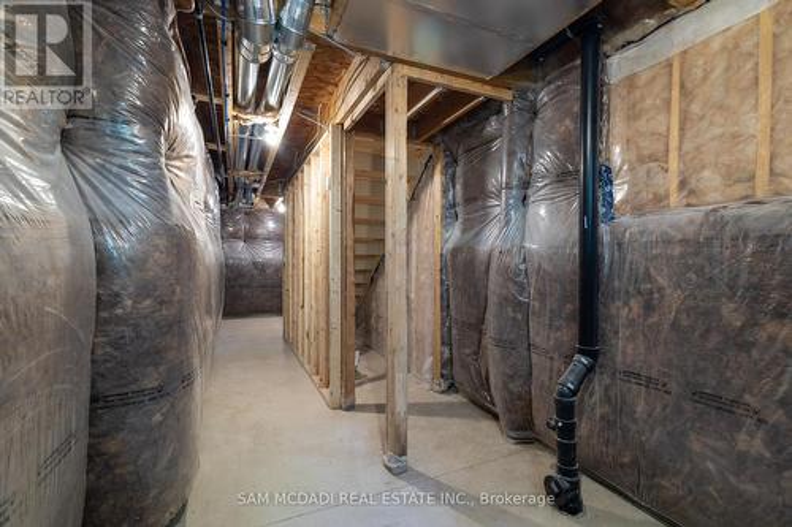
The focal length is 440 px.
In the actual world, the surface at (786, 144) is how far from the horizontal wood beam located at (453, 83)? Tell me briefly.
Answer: Just about 5.0ft.
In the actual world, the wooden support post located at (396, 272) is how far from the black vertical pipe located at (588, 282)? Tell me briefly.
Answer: Just about 3.1ft.
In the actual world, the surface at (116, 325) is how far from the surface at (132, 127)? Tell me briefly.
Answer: Just about 2.4ft.
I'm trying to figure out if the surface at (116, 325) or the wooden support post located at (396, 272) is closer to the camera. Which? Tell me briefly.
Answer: Closer: the surface at (116, 325)
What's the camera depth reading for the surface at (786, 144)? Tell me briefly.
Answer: About 5.4ft from the camera.
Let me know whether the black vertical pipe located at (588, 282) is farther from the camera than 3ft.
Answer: yes
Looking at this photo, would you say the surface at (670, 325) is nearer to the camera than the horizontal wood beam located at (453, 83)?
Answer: yes
